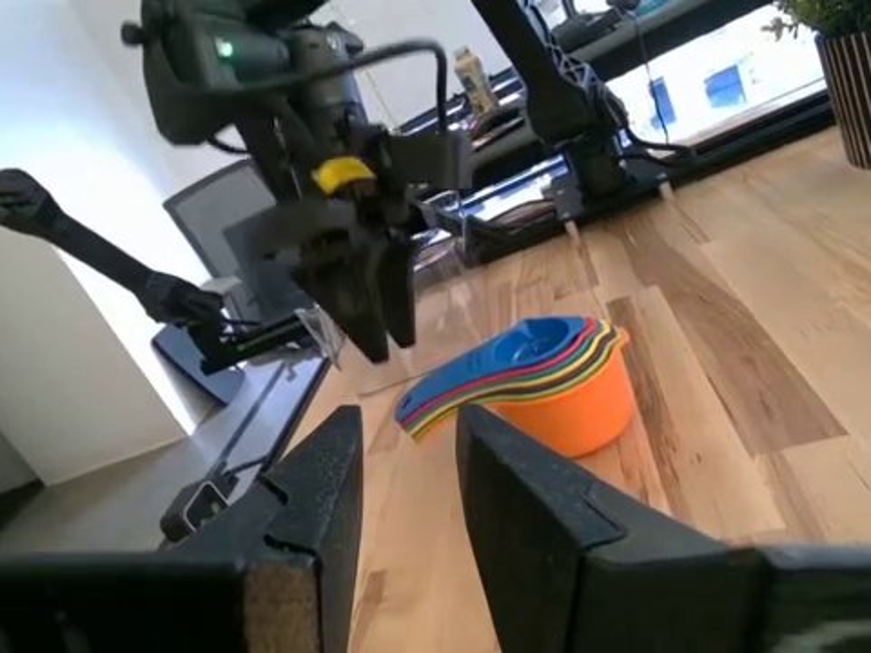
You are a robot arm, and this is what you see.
### How far would the fingers have to move in a straight line to touch the yellow tag at column 342, row 171?
A: 13.7 cm
B: 7.3 cm
C: 25.9 cm
D: 3.8 cm
C: 25.9 cm

